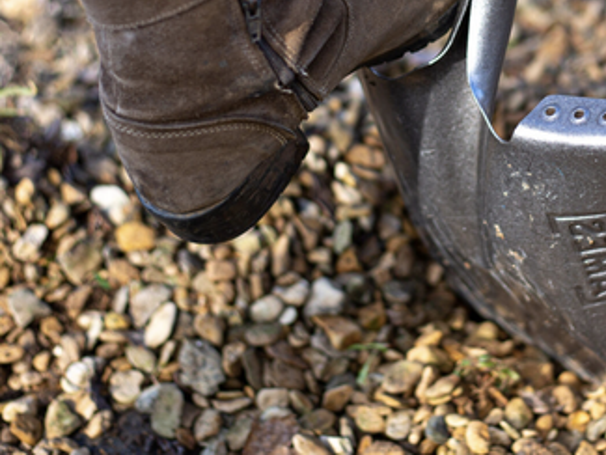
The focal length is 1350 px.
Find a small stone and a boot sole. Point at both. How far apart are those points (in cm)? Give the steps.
Small stone: pixel (200, 368), depth ~ 80.6 cm
Boot sole: pixel (237, 200), depth ~ 68.4 cm
Gap across the image ~ 12.0 cm
Depth gap = 80.6 - 68.4 = 12.2 cm
Straight-line distance = sqrt(gap across the image**2 + depth gap**2) = sqrt(12.0**2 + 12.2**2) = 17.1 cm
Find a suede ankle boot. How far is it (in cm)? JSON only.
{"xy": [247, 13], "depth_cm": 63.5}
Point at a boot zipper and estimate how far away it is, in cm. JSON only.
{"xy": [267, 51], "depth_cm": 65.1}
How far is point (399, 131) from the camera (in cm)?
81.8
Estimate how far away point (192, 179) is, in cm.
66.8
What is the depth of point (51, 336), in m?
0.814
